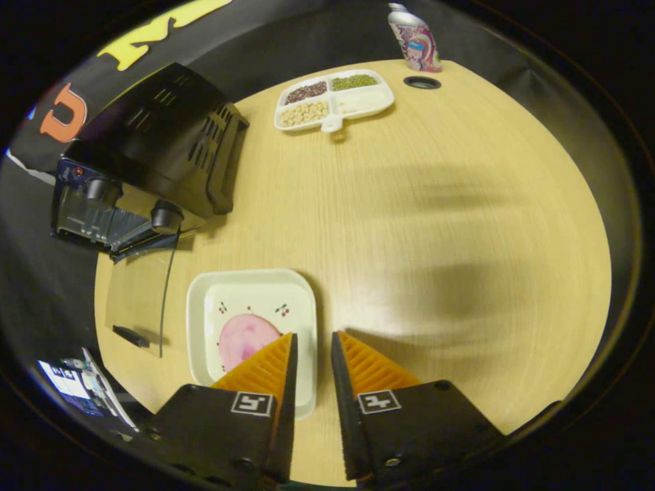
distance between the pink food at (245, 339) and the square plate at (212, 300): 2.6 inches.
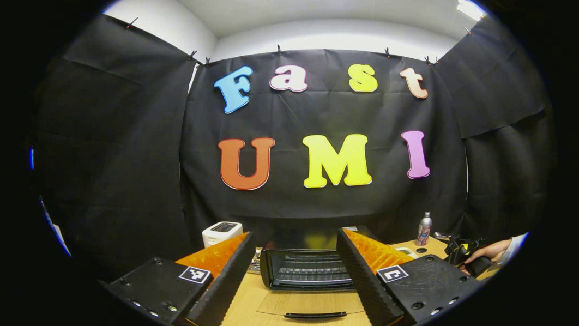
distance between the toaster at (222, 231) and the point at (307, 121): 27.3 inches.
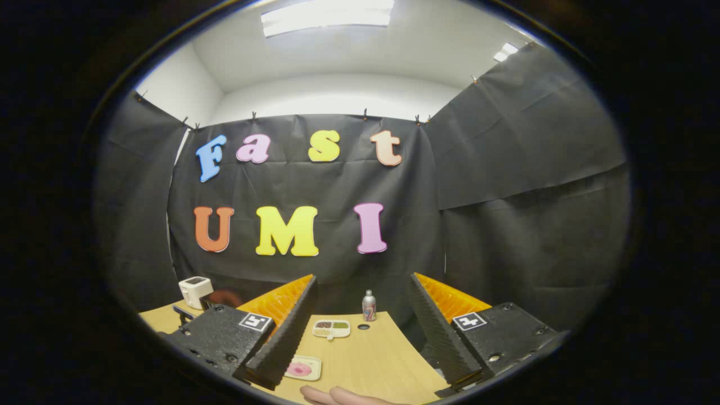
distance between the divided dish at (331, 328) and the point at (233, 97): 108.4 inches.
